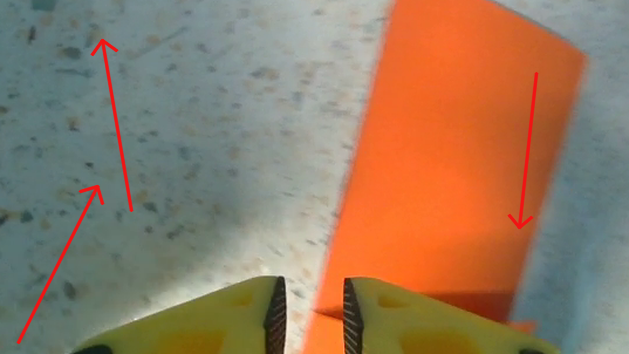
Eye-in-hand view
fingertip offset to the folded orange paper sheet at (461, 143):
46 millimetres to the right, then 5 millimetres up, then 59 millimetres forward
